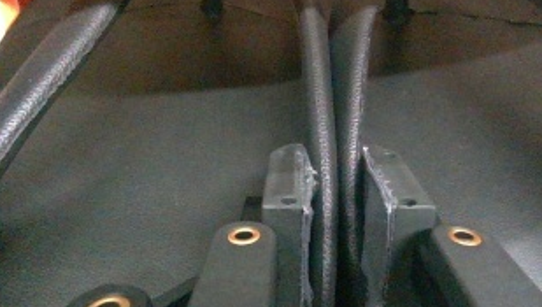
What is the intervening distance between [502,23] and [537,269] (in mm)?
130

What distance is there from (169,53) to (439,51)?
0.425ft

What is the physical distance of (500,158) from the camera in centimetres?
15.4

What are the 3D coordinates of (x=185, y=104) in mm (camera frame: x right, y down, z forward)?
(-37, -21, 168)

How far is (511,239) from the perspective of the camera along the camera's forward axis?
12.8 cm

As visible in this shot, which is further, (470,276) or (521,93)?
(521,93)

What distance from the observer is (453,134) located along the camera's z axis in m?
0.16

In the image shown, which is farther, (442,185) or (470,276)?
(442,185)

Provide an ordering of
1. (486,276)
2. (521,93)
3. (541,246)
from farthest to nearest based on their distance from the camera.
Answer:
(521,93), (541,246), (486,276)

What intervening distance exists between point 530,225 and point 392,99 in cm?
7.4

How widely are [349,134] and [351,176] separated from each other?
1.3 centimetres

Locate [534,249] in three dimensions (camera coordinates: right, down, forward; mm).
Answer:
(93, 34, 127)

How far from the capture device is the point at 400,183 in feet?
0.28

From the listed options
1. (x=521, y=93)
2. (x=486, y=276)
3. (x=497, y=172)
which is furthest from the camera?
(x=521, y=93)

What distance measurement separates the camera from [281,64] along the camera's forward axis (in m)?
0.18

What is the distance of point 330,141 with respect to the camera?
3.96 inches

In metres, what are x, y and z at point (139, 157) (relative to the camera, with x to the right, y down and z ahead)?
(-0.051, 0.001, 0.151)

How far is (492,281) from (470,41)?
16.3cm

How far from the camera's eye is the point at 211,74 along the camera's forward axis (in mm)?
177

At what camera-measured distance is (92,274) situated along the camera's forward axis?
0.12 metres

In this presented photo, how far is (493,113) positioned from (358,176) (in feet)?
0.34

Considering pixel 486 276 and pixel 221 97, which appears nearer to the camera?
pixel 486 276

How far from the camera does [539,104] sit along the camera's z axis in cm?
16.7
